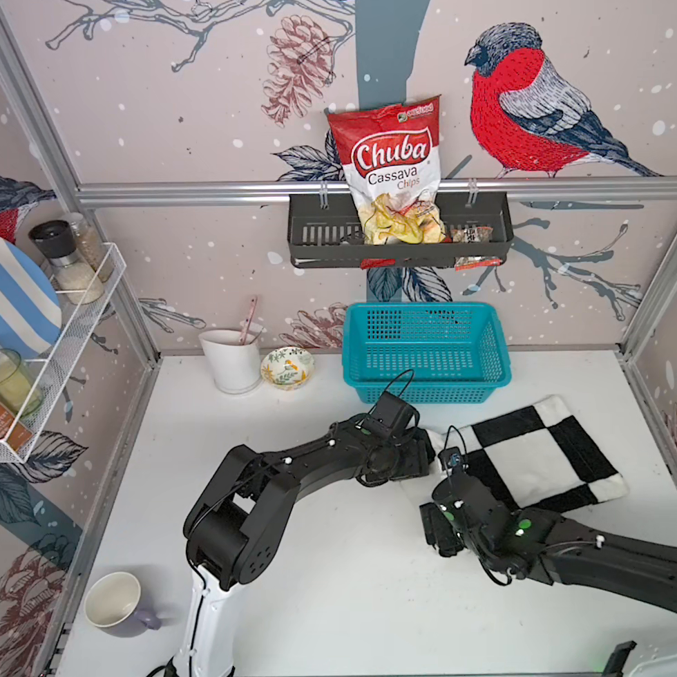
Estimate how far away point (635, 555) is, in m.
0.520
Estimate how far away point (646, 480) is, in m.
1.003
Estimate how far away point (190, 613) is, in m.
0.602
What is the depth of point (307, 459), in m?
0.616
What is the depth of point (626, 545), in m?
0.536
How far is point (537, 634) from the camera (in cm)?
83.2
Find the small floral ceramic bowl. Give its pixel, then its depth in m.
(288, 369), 1.193 m
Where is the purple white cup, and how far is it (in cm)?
(117, 593), 77.8 cm
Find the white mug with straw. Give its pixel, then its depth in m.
(232, 354), 1.062 m
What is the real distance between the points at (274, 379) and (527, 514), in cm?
69.7
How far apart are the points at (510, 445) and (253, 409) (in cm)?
56.9
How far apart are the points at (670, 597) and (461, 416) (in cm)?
64.9
